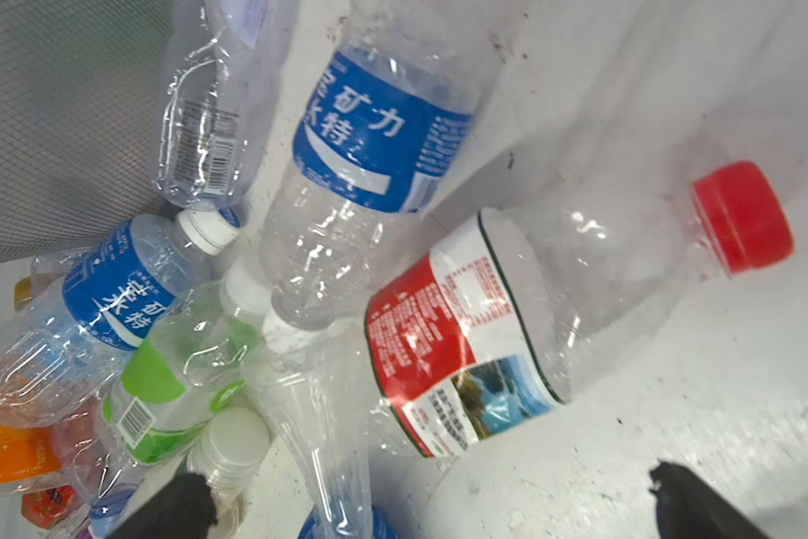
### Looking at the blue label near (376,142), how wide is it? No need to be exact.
2 in, roughly.

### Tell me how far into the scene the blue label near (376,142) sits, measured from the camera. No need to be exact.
The depth is 7 in.

